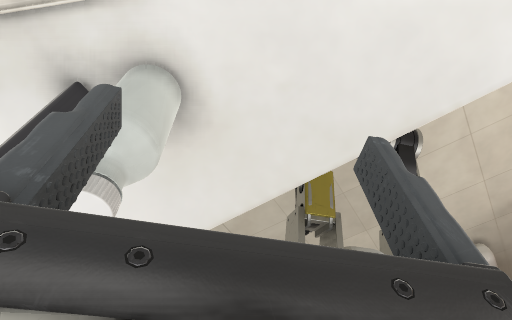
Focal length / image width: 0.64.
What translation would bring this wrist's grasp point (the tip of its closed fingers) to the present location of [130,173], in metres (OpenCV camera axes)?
(-0.082, 0.022, 0.075)

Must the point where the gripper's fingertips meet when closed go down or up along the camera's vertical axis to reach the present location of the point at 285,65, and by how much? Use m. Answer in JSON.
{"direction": "up", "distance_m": 0.081}

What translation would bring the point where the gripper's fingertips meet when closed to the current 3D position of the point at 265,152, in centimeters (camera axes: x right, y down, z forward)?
(1.5, 0.4, 23.5)

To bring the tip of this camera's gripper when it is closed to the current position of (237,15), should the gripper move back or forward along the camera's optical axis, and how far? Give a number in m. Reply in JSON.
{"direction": "forward", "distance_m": 0.151}

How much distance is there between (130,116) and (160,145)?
3.1 centimetres

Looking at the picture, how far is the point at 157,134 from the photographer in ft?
0.822

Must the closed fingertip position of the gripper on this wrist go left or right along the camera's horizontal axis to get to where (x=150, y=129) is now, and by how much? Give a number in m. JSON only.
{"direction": "left", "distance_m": 0.074}

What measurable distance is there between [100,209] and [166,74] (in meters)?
0.170

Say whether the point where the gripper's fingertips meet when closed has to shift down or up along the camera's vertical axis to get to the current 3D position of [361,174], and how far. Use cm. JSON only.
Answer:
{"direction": "down", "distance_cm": 2.0}

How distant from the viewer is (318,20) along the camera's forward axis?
0.308 metres

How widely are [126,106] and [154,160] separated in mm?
45

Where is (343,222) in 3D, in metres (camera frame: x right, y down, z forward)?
(0.450, 0.322, 1.705)

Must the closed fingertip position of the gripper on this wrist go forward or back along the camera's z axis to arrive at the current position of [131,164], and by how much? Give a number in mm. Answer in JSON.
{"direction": "forward", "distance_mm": 74}

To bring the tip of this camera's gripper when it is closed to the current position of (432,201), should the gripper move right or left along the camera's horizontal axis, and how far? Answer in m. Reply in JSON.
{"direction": "right", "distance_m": 0.067}

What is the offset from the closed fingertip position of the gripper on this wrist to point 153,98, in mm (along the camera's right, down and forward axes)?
(-80, -37, 120)

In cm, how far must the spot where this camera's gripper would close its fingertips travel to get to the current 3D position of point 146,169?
12.1

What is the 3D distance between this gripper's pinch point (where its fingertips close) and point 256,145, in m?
0.230

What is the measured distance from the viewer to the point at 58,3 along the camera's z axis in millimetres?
281

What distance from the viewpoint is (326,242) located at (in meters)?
0.738

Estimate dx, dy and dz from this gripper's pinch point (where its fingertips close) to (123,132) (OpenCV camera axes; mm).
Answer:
(-87, -6, 75)
